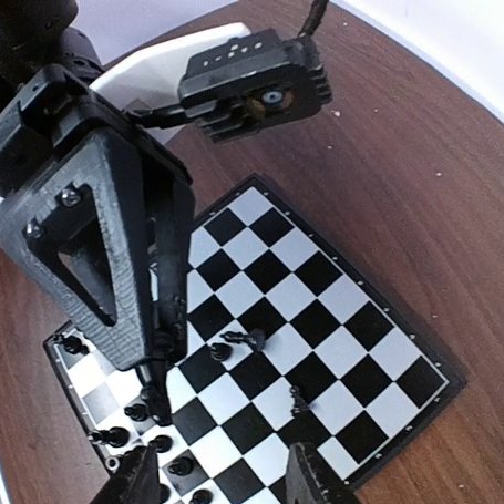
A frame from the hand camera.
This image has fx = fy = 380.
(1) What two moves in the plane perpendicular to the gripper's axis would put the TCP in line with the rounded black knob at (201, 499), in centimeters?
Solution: left: 1.5 / down: 18.6
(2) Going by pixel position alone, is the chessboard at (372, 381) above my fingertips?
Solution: Yes.
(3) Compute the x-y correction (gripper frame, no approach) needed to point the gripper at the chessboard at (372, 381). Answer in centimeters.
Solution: right: 11.8 / down: 10.4
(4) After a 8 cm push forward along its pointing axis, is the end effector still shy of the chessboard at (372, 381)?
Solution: Yes.
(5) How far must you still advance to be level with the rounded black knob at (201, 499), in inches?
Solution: 3.9
